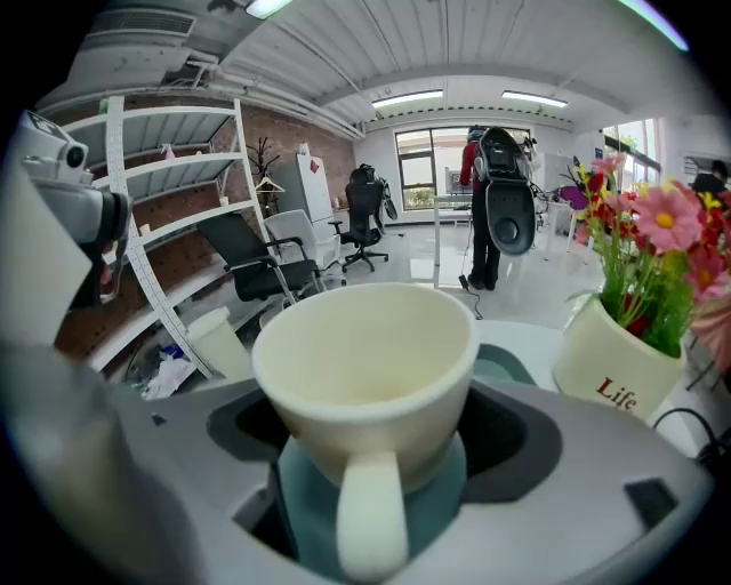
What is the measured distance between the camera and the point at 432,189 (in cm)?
389.8

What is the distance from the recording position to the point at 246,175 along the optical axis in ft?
3.563

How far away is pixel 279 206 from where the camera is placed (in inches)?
78.38

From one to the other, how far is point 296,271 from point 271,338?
4.131 feet

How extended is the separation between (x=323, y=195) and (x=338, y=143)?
2363mm

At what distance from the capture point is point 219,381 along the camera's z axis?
90.2cm

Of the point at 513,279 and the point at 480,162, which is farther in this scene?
the point at 513,279

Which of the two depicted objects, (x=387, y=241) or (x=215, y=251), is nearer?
(x=215, y=251)

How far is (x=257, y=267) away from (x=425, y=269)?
171.0cm

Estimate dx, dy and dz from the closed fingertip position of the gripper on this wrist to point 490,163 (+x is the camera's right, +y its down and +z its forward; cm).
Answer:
(70.9, -78.6, 62.9)

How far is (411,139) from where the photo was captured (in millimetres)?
3360

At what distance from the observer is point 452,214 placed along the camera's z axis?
1.703 metres

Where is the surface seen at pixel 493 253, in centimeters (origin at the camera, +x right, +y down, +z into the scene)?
(102.5, -31.1, 121.6)

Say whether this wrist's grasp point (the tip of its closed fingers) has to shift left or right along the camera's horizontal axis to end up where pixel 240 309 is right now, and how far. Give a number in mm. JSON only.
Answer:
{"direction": "left", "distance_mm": 1129}

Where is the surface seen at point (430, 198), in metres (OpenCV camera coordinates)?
(1.594, -2.413, 4.035)

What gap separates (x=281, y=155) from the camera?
6.670 feet

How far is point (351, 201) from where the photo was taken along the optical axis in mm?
1661

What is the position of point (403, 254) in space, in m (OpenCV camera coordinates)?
(0.518, -0.543, 2.486)

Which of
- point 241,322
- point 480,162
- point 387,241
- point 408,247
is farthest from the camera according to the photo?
point 387,241

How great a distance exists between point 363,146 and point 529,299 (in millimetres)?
4732

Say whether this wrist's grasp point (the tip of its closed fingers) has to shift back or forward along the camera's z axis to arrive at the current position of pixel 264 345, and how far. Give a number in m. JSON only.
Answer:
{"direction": "back", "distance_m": 0.048}

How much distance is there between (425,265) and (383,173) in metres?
3.280

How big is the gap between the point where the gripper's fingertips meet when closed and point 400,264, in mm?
2133

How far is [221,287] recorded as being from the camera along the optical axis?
60.79 inches

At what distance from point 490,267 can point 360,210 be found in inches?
54.29

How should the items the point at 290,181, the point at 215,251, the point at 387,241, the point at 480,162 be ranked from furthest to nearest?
1. the point at 387,241
2. the point at 290,181
3. the point at 215,251
4. the point at 480,162

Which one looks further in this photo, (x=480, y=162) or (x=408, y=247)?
(x=408, y=247)
